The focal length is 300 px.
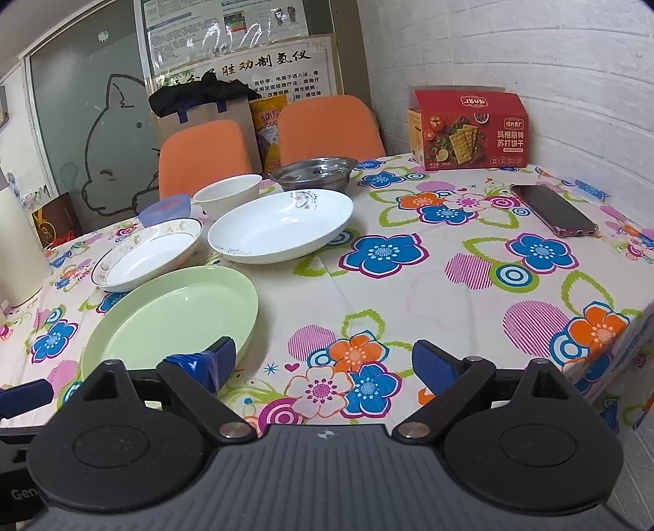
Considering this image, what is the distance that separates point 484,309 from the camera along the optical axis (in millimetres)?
220

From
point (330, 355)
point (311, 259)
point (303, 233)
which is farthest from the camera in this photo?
point (303, 233)

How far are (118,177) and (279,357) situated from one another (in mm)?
1717

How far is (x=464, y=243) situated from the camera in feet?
1.004

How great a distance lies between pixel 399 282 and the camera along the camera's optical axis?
0.268 m

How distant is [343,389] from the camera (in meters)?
0.185

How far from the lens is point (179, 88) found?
108.5 cm

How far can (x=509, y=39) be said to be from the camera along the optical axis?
42.1 centimetres

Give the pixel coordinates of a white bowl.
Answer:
(227,193)

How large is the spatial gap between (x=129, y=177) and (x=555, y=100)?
6.012ft

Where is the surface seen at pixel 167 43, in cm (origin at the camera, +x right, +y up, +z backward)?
(-78.5, 109.4, -104.1)

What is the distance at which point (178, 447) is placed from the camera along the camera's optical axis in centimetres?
4.6

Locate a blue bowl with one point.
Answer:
(165, 208)

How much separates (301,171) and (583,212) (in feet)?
1.549

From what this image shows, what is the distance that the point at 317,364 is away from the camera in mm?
204

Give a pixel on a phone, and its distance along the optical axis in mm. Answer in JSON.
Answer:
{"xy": [553, 210], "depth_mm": 321}

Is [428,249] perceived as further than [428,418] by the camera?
Yes

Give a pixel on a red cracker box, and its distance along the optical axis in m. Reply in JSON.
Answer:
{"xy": [470, 130], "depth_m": 0.479}

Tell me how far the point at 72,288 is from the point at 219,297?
0.311m

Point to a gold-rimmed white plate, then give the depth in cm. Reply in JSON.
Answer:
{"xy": [146, 253], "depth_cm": 40.0}

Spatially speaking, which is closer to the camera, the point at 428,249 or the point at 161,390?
the point at 161,390

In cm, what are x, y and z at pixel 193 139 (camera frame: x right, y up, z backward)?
(-47.3, 44.8, -93.7)

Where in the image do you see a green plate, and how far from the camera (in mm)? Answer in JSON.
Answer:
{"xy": [175, 314], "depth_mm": 273}
